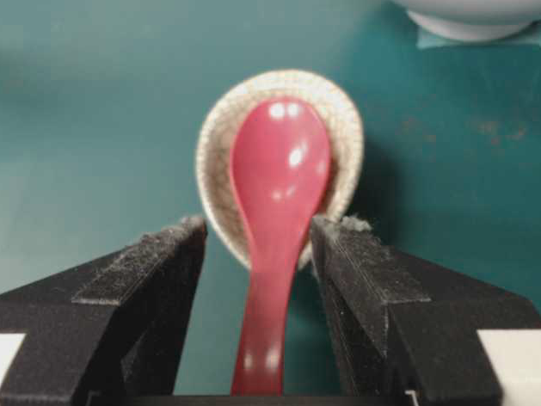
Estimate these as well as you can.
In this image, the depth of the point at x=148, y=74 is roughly 0.281 metres.
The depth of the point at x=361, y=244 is 0.129 metres.
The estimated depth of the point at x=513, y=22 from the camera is 0.232 metres.
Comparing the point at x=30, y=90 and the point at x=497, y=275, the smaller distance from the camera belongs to the point at x=497, y=275.
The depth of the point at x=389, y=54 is 0.266 metres.
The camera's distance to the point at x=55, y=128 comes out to 0.269 metres.
